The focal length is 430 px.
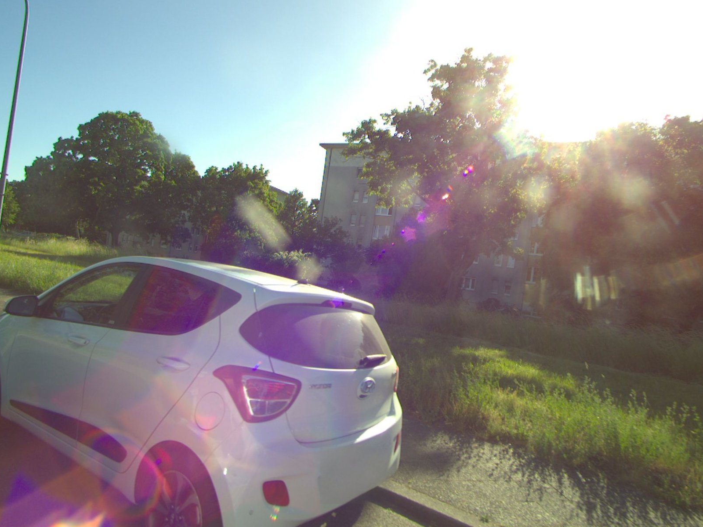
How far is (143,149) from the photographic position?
49341 mm

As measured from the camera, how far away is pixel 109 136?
161 feet

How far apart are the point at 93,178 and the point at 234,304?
52781 mm

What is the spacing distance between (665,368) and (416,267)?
21.5m

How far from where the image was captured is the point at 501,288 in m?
42.4

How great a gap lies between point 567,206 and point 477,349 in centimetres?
1695

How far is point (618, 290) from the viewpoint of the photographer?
75.8 ft

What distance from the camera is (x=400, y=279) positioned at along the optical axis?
1205 inches

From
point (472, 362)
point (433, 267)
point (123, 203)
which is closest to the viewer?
point (472, 362)

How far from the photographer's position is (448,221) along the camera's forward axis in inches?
711

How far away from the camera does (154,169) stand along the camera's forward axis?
53098 mm

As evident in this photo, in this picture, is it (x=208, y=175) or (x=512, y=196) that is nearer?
(x=512, y=196)

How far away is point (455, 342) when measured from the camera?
11.3 m

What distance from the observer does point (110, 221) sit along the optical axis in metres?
50.5

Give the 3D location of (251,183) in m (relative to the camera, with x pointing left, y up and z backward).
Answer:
(12.31, 9.51, -54.36)

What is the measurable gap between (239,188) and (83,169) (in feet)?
52.8

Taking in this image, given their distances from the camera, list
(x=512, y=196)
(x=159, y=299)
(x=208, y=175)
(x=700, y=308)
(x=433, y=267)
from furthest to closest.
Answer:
(x=208, y=175) > (x=433, y=267) > (x=700, y=308) > (x=512, y=196) > (x=159, y=299)

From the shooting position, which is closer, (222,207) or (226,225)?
(226,225)

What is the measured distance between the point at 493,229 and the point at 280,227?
54554 mm

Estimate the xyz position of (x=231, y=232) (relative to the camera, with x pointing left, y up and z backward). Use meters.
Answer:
(14.69, 3.65, -53.62)

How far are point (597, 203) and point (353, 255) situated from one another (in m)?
20.2

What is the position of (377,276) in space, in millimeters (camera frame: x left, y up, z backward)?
(-1909, -940, -31913)

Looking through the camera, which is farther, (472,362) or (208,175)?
(208,175)
